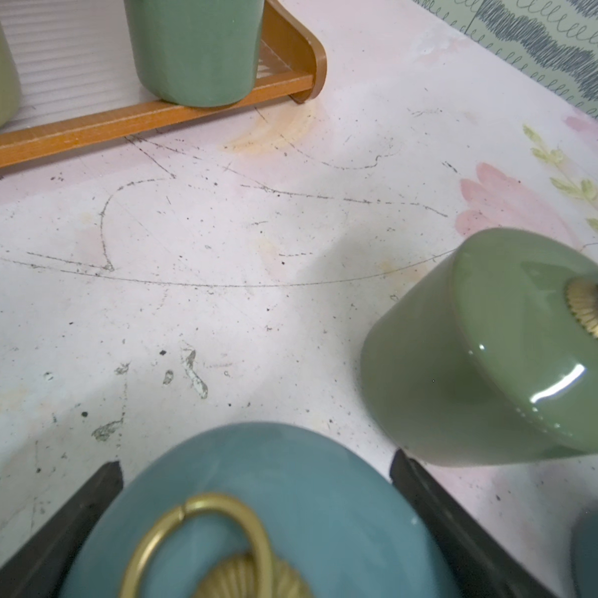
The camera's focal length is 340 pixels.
How far away from the fingertips is the tabletop green canister near column 512, row 362?
Distance is 3.1 inches.
